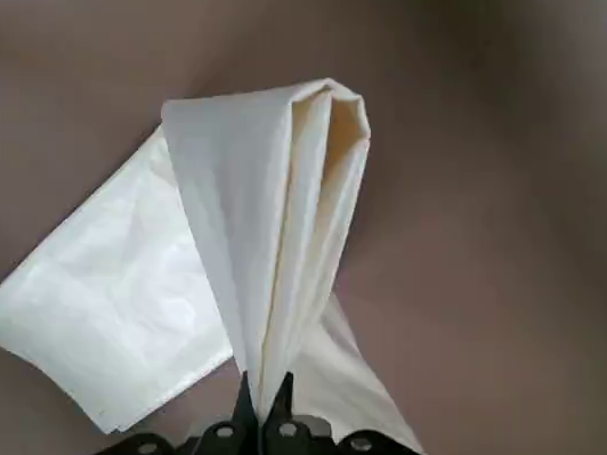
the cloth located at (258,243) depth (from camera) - 13.4 cm
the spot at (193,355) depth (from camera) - 52.9 cm
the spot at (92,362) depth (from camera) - 54.1 cm
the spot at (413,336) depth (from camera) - 52.0 cm
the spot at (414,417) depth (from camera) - 55.9 cm
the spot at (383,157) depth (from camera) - 45.1 cm
